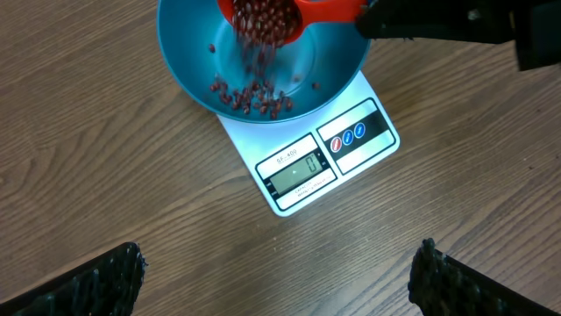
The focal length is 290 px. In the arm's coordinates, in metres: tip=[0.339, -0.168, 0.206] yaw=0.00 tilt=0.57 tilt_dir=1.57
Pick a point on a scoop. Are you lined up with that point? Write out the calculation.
Scoop: at (328, 14)
Spot straight below the gripper: (280, 214)
Gap right in the image ~ 0.030 m
Gap up in the image ~ 0.136 m
Image right, in the arm's axes = (cos(yaw), sin(yaw)) = (cos(0.00), sin(0.00)) = (1.000, 0.000)
Image up, in the arm's axes = (-sin(yaw), cos(yaw)) = (0.000, 1.000)
Move = gap right * image right + gap up * image up = 0.030 * (1.000, 0.000) + 0.136 * (0.000, 1.000) = (0.030, 0.136) m
Target = tip + move = (0.339, -0.168) + (0.030, 0.136) = (0.369, -0.032) m
Distance to move = sqrt(0.030**2 + 0.136**2) = 0.139 m
Lined up (within 0.02 m)? 0.139 >= 0.02, so no
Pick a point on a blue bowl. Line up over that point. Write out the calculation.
Blue bowl: at (322, 60)
Spot straight below the gripper: (280, 214)
Gap right in the image ~ 0.040 m
Gap up in the image ~ 0.151 m
Image right, in the arm's axes = (cos(yaw), sin(yaw)) = (cos(0.00), sin(0.00)) = (1.000, 0.000)
Image up, in the arm's axes = (-sin(yaw), cos(yaw)) = (0.000, 1.000)
Move = gap right * image right + gap up * image up = 0.040 * (1.000, 0.000) + 0.151 * (0.000, 1.000) = (0.040, 0.151) m
Target = tip + move = (0.339, -0.168) + (0.040, 0.151) = (0.379, -0.017) m
Distance to move = sqrt(0.040**2 + 0.151**2) = 0.156 m
Already lined up (within 0.02 m)? 0.156 >= 0.02, so no
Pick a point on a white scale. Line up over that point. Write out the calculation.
White scale: at (307, 153)
Spot straight below the gripper: (280, 214)
Gap right in the image ~ 0.027 m
Gap up in the image ~ 0.062 m
Image right, in the arm's axes = (cos(yaw), sin(yaw)) = (cos(0.00), sin(0.00)) = (1.000, 0.000)
Image up, in the arm's axes = (-sin(yaw), cos(yaw)) = (0.000, 1.000)
Move = gap right * image right + gap up * image up = 0.027 * (1.000, 0.000) + 0.062 * (0.000, 1.000) = (0.027, 0.062) m
Target = tip + move = (0.339, -0.168) + (0.027, 0.062) = (0.366, -0.106) m
Distance to move = sqrt(0.027**2 + 0.062**2) = 0.068 m
Already lined up (within 0.02 m)? 0.068 >= 0.02, so no
